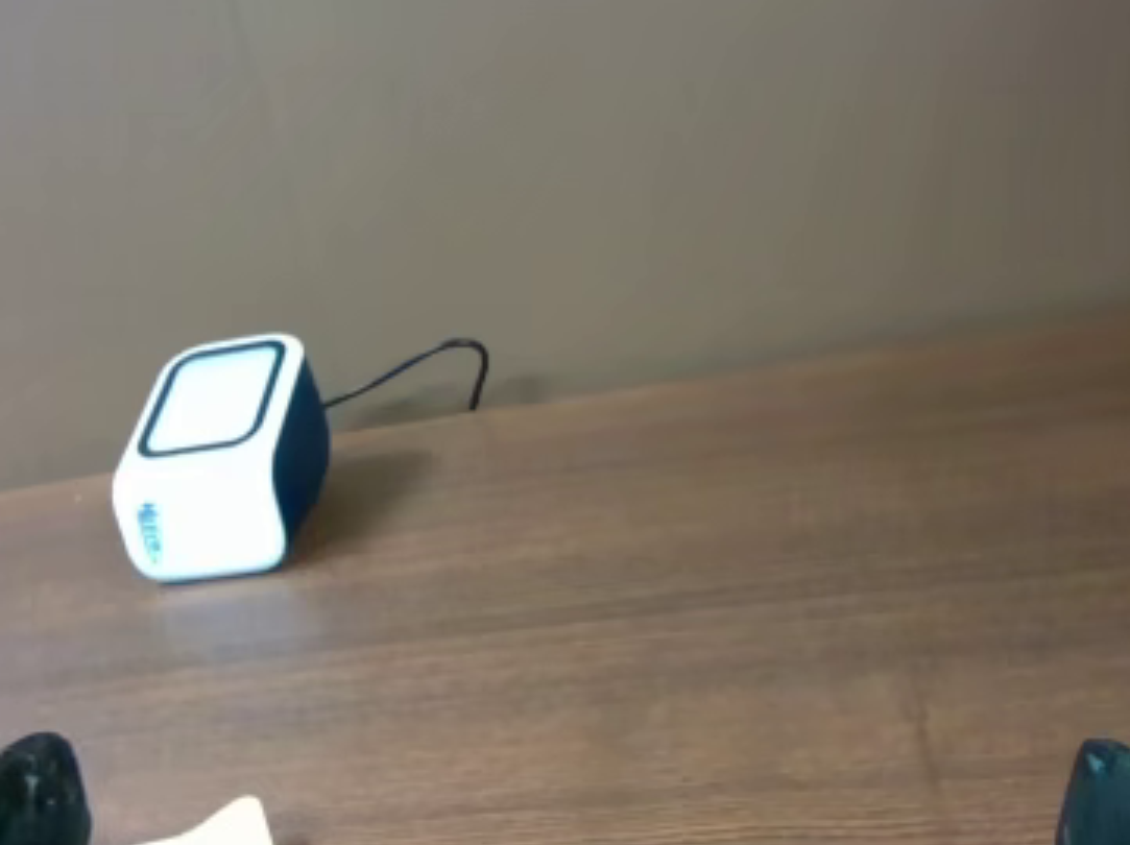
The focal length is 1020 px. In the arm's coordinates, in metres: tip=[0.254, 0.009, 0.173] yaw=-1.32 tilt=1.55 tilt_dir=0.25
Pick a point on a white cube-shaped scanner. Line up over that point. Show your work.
White cube-shaped scanner: at (217, 483)
Spot straight below the gripper: below the picture
Error right in the picture ~ -0.207 m
Error up in the picture ~ 0.366 m
Picture right, in the arm's axes = (cos(yaw), sin(yaw)) = (cos(-1.32), sin(-1.32)) = (0.248, -0.969)
Picture up, in the arm's axes = (-sin(yaw), cos(yaw)) = (0.969, 0.248)
Move = error right * picture right + error up * picture up = -0.207 * (0.248, -0.969) + 0.366 * (0.969, 0.248) = (0.303, 0.291) m
Goal = tip + move = (0.254, 0.009) + (0.303, 0.291) = (0.557, 0.300) m
Distance to move = sqrt(0.303**2 + 0.291**2) = 0.420 m
Lined up to begin with (within 0.02 m)? 0.420 >= 0.02, so no
